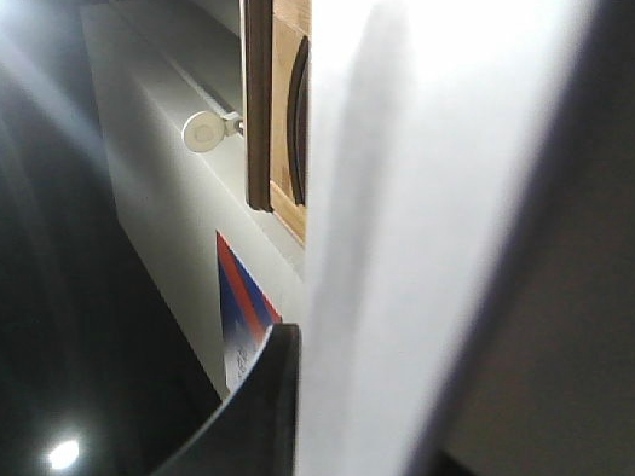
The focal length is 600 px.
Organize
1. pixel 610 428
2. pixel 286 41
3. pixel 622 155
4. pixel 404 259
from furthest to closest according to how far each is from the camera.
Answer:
pixel 286 41 > pixel 610 428 > pixel 622 155 > pixel 404 259

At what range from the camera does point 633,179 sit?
0.109 meters

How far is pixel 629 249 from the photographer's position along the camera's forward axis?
0.128m

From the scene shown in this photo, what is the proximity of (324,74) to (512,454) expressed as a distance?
0.089 m

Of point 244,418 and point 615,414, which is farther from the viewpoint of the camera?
point 615,414

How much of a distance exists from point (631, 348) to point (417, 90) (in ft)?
0.393

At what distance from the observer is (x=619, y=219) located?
11.8 cm

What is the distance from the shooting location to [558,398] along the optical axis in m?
0.132

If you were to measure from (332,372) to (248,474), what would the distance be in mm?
45

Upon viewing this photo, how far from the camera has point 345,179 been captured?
0.211 ft

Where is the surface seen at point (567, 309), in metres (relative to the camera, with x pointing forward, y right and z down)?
(0.119, 0.049, 0.014)

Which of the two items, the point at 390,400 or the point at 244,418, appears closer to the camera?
the point at 244,418

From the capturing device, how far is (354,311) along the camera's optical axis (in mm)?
69

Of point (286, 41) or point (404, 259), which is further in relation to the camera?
point (286, 41)

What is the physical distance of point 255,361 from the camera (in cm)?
9.8

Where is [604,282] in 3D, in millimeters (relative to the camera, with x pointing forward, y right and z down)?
(128, 60, 9)

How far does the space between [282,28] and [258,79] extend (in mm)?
100

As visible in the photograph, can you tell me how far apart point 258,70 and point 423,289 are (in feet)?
2.781

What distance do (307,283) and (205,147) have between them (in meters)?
1.124

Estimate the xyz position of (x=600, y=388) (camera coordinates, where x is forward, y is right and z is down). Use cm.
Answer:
(14.8, 6.8, 3.6)

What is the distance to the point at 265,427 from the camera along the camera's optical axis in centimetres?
8.0

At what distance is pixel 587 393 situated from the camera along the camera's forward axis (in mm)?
143

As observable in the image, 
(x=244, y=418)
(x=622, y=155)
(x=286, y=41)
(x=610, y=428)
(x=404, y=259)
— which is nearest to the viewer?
(x=404, y=259)
